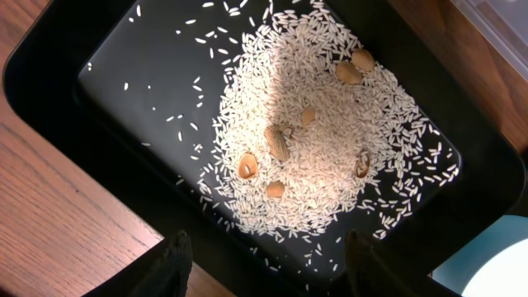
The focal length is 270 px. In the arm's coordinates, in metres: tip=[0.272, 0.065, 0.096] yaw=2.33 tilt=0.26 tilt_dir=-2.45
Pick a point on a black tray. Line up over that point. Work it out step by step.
Black tray: pixel (72, 28)
Where the gripper would land: (262, 168)
Offset right in the image ≈ -0.111 m
Offset up in the image ≈ 0.090 m
Image right, in the arm's axes = (cos(yaw), sin(yaw)) = (cos(2.33), sin(2.33)) = (-0.688, 0.725)
Image up, in the arm's axes = (-sin(yaw), cos(yaw)) = (-0.725, -0.688)
Move = offset right · image right + offset up · image up = -0.111 · (-0.688, 0.725) + 0.090 · (-0.725, -0.688) = (0.011, -0.142) m
Target = tip + move = (0.272, 0.065) + (0.011, -0.142) = (0.283, -0.077) m
Distance to move = √(0.011² + (-0.142)²) = 0.142 m
Already lined up (within 0.02 m)? 0.142 ≥ 0.02, so no
